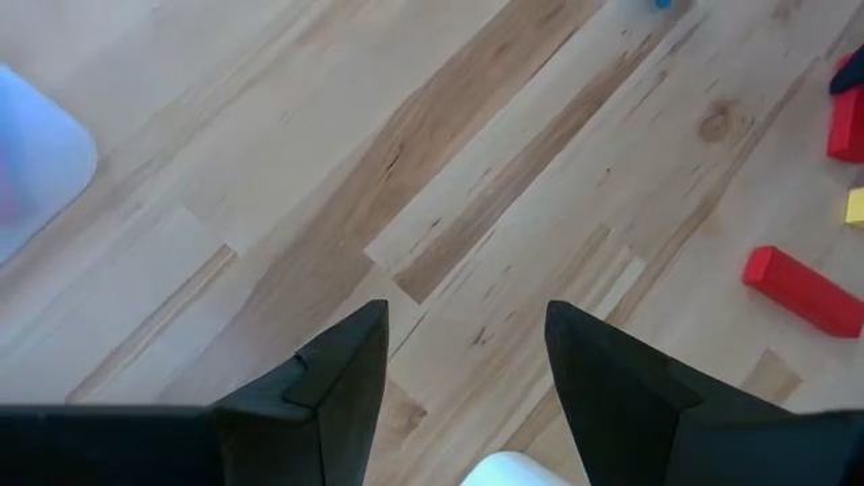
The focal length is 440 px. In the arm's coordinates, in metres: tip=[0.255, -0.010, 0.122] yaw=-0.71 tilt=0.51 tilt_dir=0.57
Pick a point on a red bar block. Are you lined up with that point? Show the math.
Red bar block: at (778, 276)
Spot straight below the gripper: (414, 316)
Error right in the image ~ 0.225 m
Error up in the image ~ 0.023 m
Image right, in the arm's axes = (cos(yaw), sin(yaw)) = (cos(-0.71), sin(-0.71)) = (0.758, -0.652)
Image up, in the arm's axes = (-sin(yaw), cos(yaw)) = (0.652, 0.758)
Move = error right * image right + error up * image up = 0.225 * (0.758, -0.652) + 0.023 * (0.652, 0.758) = (0.186, -0.129) m
New position = tip + move = (0.255, -0.010) + (0.186, -0.129) = (0.441, -0.139) m
Distance to move = sqrt(0.186**2 + (-0.129)**2) = 0.226 m
Lined up (within 0.02 m)? 0.226 >= 0.02, so no
